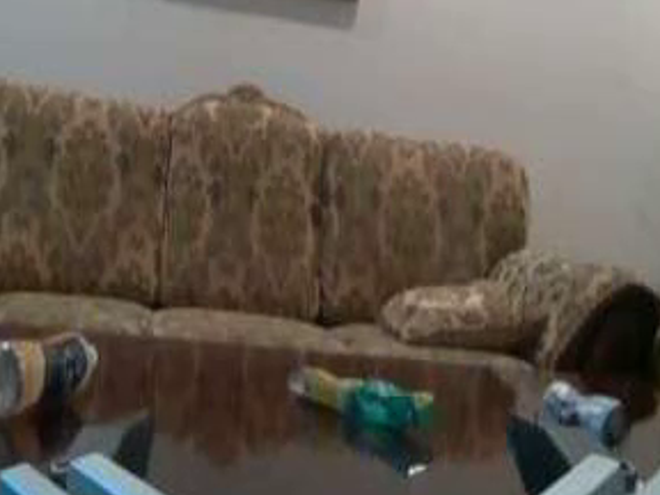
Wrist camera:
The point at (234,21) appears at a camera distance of 2.8 m.
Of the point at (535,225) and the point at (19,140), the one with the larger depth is the point at (535,225).
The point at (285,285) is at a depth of 2.5 m.
